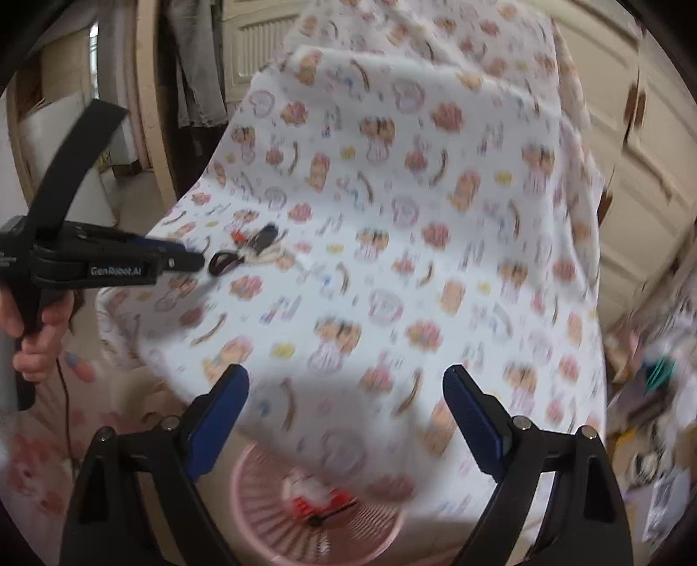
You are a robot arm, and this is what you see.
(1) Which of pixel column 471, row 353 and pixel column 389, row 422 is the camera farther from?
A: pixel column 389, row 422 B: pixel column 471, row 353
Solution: B
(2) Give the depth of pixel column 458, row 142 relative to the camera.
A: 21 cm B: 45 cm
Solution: A
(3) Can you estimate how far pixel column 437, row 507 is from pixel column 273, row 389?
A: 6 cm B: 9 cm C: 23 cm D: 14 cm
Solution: D
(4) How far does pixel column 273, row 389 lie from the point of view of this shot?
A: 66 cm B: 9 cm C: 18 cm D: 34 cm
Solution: C
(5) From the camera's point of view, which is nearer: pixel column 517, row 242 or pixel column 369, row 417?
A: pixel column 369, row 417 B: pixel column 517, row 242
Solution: A
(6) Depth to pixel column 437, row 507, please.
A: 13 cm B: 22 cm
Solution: A
